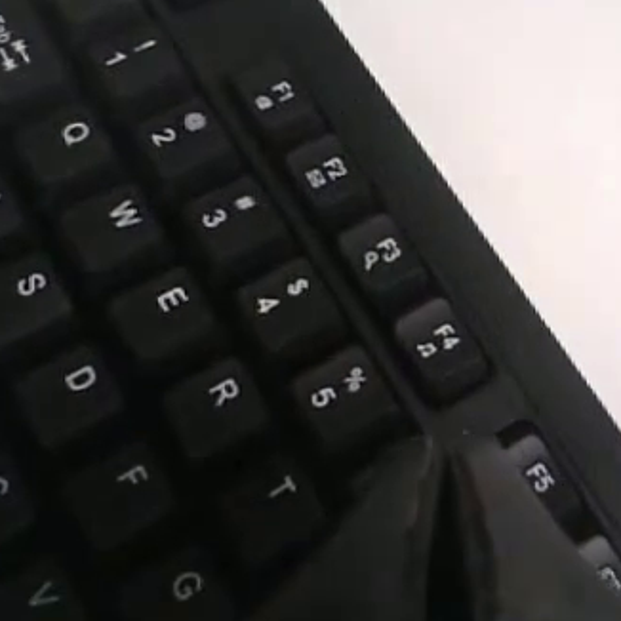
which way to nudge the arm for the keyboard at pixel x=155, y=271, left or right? Left
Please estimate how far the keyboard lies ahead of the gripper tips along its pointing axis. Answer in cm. 5.7 cm
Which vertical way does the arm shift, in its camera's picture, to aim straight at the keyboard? Up
